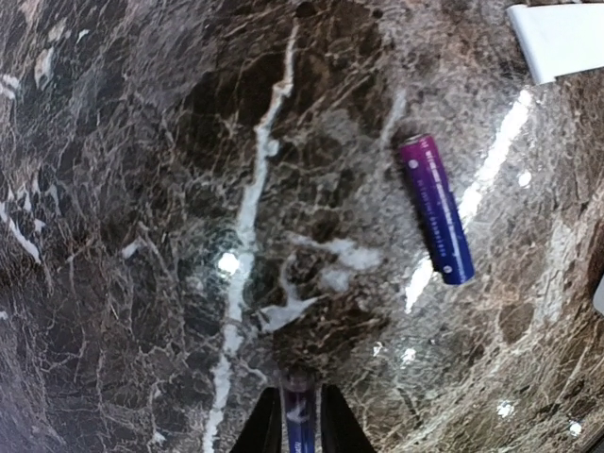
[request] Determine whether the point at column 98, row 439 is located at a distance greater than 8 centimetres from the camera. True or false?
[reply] True.
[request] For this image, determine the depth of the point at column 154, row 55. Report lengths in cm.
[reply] 8.6 centimetres.
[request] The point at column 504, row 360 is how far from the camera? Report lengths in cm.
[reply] 9.6 centimetres.
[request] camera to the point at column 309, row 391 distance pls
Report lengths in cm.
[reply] 10.2 centimetres.
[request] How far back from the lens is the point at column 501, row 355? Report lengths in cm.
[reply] 9.6 centimetres.
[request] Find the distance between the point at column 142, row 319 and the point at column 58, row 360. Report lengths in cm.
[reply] 6.7 centimetres.
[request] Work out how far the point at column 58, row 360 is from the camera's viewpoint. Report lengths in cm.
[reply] 11.9 centimetres.
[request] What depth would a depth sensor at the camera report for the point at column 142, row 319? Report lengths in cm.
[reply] 10.6 centimetres.
